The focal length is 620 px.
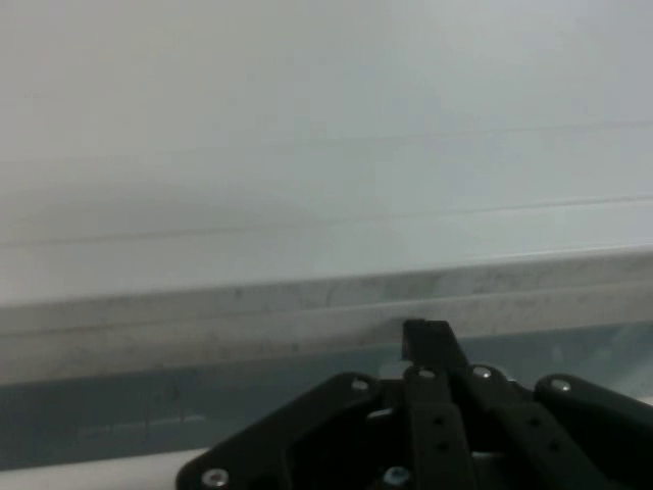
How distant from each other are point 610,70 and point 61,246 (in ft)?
0.679

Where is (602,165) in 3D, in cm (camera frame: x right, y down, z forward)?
(9.5, -2.7, 21.5)

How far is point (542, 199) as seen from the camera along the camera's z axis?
0.205m

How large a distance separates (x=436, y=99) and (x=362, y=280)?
0.079 meters

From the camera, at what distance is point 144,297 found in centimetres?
17.8

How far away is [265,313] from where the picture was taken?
0.193 m

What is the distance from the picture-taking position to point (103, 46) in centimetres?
22.2

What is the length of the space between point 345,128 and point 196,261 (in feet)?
0.233

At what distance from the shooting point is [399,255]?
7.47 inches

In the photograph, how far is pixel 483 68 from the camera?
9.22 inches

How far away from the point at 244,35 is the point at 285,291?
0.105 metres

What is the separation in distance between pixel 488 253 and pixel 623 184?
59mm

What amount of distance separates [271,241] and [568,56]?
0.143m

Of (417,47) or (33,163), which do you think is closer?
(33,163)

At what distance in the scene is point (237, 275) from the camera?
18.2cm

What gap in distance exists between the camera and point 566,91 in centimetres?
23.2

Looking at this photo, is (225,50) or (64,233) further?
(225,50)

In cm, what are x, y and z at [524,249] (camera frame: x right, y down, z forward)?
(6.2, 0.2, 19.4)

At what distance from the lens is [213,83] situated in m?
0.219

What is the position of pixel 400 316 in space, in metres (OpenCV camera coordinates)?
(0.024, 0.024, 0.206)
